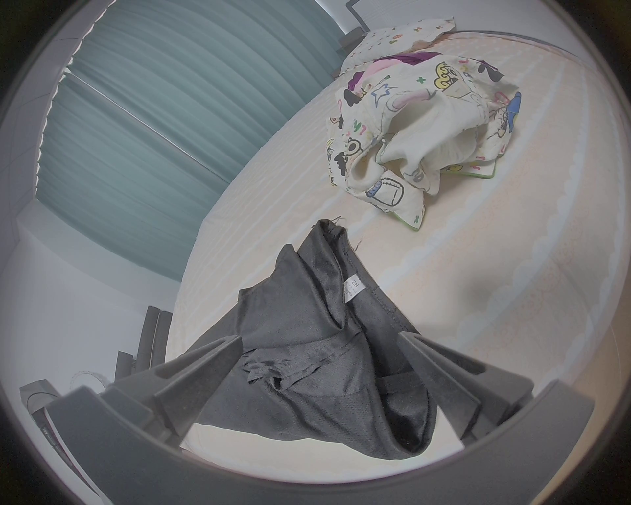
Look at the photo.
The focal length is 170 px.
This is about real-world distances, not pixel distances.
The distance of the spot at (x=287, y=261) from the spot at (x=231, y=397) is about 21.3 cm.
The spot at (x=263, y=157) appears at a camera distance of 79.3 cm.
A straight line from the spot at (x=239, y=155) to the spot at (x=263, y=157) would be 75.3 cm long.
